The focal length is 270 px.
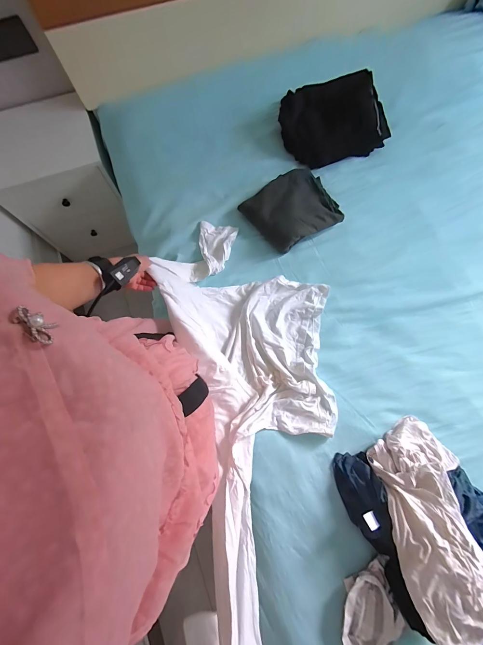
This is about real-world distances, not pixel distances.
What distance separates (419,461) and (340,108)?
40.44 inches

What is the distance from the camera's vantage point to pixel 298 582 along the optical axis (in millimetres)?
620

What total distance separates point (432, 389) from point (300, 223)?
1.887 feet

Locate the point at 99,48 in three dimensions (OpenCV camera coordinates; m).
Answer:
(-0.423, -0.817, 0.816)

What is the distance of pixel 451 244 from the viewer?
0.863 meters

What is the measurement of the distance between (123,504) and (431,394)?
2.701ft

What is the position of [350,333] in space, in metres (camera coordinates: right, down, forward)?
(0.308, 0.032, 0.773)

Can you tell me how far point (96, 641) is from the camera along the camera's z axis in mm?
116

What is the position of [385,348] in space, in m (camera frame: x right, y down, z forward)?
(0.401, 0.073, 0.762)

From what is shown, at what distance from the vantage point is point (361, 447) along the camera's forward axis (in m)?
0.690

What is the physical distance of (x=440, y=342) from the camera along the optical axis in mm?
765

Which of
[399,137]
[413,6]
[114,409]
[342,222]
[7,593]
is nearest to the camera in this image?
[7,593]

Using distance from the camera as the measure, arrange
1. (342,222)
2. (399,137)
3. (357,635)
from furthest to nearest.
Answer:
1. (399,137)
2. (342,222)
3. (357,635)

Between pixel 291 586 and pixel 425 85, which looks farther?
pixel 425 85

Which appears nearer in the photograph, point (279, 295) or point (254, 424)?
point (254, 424)

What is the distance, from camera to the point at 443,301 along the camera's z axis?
2.609 feet

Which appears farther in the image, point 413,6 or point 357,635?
point 413,6

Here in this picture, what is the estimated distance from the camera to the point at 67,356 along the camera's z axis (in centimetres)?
15.3

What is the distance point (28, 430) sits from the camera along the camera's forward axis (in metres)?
0.134

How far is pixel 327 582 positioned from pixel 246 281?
0.749 m

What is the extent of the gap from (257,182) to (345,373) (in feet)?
2.137

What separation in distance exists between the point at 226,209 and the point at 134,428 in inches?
31.59

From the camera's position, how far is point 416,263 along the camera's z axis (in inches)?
33.16
